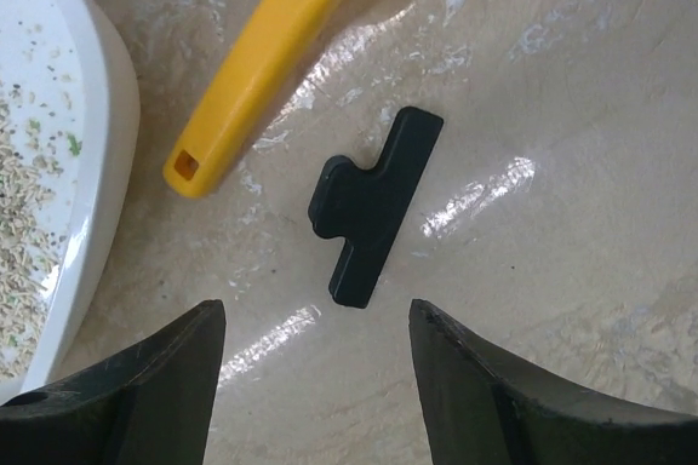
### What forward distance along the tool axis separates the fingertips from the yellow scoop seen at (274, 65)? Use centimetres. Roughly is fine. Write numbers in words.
Ten centimetres

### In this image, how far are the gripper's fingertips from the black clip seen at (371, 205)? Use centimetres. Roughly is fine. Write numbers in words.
Nine centimetres

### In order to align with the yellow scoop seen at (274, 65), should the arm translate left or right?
Left

